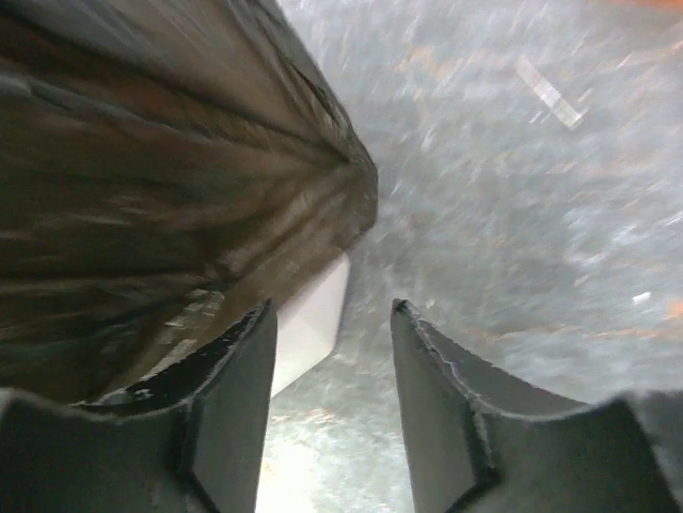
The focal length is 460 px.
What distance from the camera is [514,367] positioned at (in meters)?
0.278

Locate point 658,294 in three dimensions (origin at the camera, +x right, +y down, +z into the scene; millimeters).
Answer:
(184, 22, 266)

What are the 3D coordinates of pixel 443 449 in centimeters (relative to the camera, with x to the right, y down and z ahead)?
(1.8, 3.4, 8.2)

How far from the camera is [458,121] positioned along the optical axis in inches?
13.34

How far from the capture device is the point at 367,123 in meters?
0.363

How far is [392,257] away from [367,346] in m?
0.064

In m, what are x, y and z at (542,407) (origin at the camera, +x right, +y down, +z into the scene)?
(0.029, 0.022, 0.067)

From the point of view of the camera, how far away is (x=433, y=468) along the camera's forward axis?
90mm

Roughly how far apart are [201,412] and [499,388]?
0.162 ft

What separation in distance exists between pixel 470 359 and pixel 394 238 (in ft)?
0.769

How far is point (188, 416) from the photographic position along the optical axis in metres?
0.065

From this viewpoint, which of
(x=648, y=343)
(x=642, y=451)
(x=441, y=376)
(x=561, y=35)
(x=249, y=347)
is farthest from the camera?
(x=561, y=35)

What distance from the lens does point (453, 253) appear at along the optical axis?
311mm

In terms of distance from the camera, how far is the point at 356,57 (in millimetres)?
386

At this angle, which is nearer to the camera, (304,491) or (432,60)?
(304,491)

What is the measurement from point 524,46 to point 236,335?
331 mm

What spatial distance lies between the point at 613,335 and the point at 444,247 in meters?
0.112

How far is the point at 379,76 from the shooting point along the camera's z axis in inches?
14.68

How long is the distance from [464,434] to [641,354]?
24.6 cm

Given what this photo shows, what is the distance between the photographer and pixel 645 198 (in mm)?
284

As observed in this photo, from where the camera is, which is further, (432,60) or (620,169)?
(432,60)

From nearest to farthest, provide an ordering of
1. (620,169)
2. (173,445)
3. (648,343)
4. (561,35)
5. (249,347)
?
(173,445), (249,347), (648,343), (620,169), (561,35)

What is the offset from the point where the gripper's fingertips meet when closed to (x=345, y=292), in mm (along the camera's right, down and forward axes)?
(5, 8, 177)

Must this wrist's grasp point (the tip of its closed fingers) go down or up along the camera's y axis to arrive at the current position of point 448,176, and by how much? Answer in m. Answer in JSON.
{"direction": "up", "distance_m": 0.074}

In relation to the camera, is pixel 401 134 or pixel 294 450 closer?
pixel 294 450

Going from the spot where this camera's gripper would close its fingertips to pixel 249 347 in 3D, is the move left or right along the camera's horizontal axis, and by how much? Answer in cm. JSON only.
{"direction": "left", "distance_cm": 1.8}

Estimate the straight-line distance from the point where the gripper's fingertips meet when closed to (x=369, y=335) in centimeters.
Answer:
16.8
